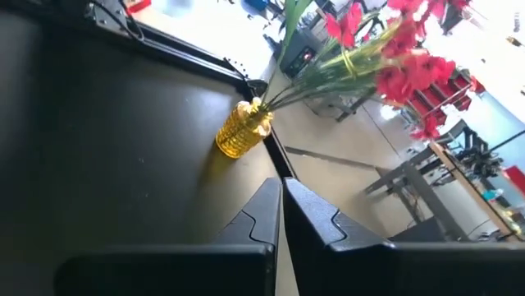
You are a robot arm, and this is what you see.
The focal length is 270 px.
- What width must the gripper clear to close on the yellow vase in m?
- 0.065 m
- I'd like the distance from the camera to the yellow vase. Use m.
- 0.432 m
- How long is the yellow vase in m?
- 0.096 m
